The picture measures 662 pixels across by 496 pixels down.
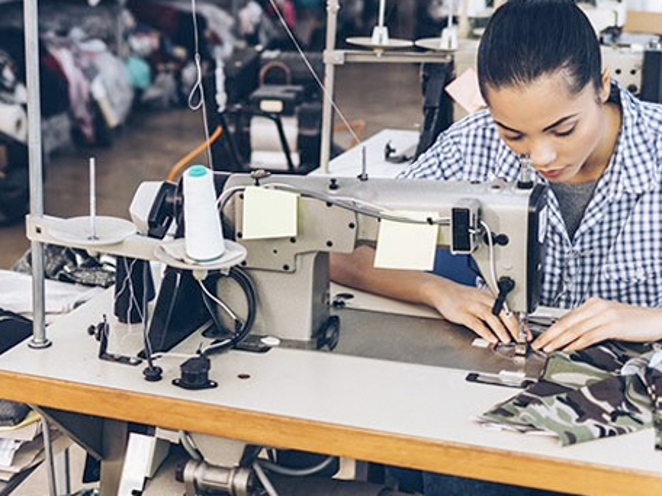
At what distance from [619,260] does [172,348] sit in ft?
2.32

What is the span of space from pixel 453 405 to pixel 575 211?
519 mm

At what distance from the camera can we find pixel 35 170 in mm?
1693

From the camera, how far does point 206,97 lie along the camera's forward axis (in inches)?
142

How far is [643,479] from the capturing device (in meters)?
1.38

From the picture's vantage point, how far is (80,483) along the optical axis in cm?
272

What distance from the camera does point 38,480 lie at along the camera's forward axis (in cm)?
270

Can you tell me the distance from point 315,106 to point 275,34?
12.2ft

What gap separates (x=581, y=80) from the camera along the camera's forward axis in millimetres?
1702

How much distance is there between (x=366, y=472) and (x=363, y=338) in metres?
0.19

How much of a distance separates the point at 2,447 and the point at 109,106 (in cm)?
410

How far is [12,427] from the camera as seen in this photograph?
1.84 meters

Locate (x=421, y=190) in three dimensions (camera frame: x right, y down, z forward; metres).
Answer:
(0.12, -0.08, 1.69)

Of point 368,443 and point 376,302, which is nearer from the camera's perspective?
point 368,443

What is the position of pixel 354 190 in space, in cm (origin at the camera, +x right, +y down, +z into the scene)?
(3, -8, 171)

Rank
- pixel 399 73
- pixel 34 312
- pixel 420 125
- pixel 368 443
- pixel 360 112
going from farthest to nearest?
pixel 399 73, pixel 360 112, pixel 420 125, pixel 34 312, pixel 368 443

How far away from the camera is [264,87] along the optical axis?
4023 mm

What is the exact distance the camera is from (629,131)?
6.16ft

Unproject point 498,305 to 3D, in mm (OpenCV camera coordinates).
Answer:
(227, 78, 1692)

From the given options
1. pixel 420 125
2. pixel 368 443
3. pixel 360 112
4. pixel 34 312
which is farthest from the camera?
pixel 360 112

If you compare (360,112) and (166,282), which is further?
(360,112)

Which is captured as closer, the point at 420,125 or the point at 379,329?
the point at 379,329

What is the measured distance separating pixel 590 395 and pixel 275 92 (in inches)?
98.0
